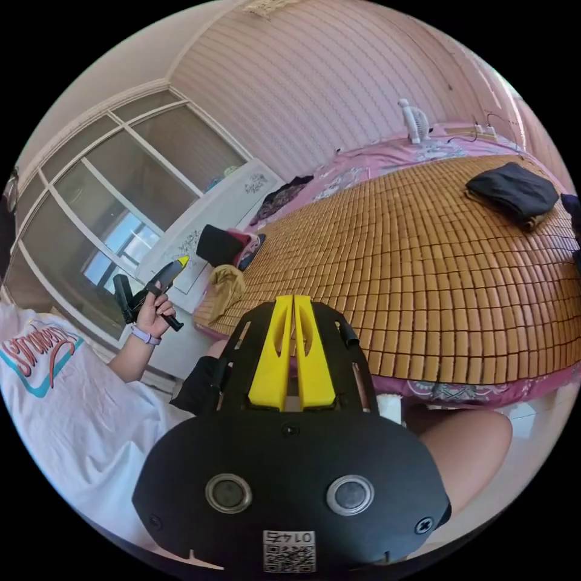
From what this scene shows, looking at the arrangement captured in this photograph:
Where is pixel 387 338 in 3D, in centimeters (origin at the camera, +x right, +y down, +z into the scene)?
(15.6, 6.8, 24.5)

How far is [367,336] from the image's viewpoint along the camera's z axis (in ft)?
0.888

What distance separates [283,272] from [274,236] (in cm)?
37.1

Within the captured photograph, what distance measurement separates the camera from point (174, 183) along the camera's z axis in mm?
1118

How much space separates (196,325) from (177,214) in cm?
101.9

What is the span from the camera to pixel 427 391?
0.181 meters

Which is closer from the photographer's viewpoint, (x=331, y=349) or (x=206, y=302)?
(x=331, y=349)

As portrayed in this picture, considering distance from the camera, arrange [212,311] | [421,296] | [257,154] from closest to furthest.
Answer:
1. [421,296]
2. [212,311]
3. [257,154]

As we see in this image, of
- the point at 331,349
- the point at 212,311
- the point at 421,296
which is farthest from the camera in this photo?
the point at 212,311

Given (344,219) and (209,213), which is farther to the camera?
(209,213)

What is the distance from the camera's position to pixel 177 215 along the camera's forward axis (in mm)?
1193

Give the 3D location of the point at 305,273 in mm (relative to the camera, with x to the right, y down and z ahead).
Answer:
(39, -68, 492)

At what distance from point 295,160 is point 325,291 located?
6.116ft

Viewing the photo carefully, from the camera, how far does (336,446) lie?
0.125 feet

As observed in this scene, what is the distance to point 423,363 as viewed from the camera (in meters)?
0.189

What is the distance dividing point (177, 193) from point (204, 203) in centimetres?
32.9

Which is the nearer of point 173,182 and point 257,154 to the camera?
point 173,182

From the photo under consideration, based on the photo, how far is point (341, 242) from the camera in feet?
1.557

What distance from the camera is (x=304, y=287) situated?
0.457m

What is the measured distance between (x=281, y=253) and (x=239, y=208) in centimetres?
105.0

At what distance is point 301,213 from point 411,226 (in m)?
0.611

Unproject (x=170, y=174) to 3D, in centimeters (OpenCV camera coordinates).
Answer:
(-109.4, -110.0, 105.2)

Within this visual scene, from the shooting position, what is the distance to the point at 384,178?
546 mm
